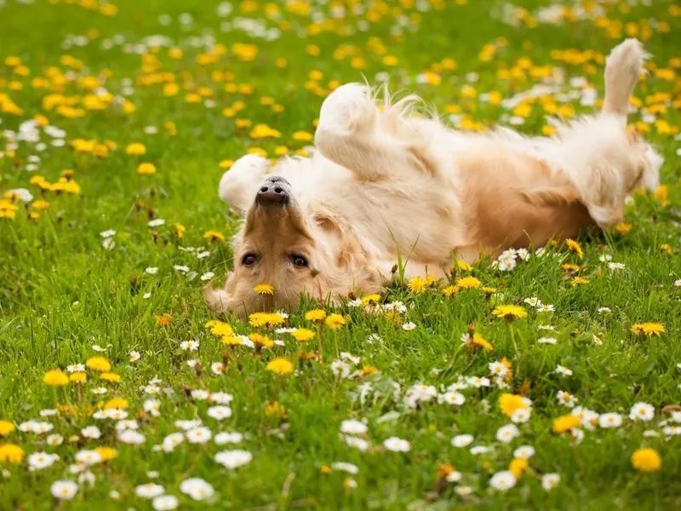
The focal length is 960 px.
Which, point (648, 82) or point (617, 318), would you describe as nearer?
point (617, 318)

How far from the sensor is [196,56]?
8.68 meters

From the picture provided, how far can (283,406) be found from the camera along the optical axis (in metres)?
3.25

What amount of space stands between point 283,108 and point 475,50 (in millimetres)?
2666

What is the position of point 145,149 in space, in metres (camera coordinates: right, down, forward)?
(-1.28, -0.70, 6.34)

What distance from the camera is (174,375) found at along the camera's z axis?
368cm

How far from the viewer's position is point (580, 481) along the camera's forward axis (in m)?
2.82

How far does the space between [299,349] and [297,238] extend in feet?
2.01

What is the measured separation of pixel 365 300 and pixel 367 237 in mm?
658

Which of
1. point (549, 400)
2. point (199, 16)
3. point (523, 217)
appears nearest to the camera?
point (549, 400)

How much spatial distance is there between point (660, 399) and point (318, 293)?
4.81ft

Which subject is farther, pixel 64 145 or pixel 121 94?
pixel 121 94

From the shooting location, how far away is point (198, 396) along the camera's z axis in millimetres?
3277

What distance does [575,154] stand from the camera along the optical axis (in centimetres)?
535

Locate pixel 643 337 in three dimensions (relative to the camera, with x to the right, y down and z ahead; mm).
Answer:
(1186, 322, 3779)

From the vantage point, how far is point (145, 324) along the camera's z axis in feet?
13.6

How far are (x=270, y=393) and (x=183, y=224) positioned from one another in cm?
212

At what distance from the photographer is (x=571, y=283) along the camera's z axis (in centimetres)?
434

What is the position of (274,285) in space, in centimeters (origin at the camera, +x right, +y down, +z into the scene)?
(-28, 13, 405)

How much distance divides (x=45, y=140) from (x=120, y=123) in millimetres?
597

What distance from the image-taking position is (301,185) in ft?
15.9

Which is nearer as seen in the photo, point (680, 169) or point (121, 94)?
point (680, 169)

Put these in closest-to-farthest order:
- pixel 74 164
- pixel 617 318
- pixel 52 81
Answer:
pixel 617 318 → pixel 74 164 → pixel 52 81
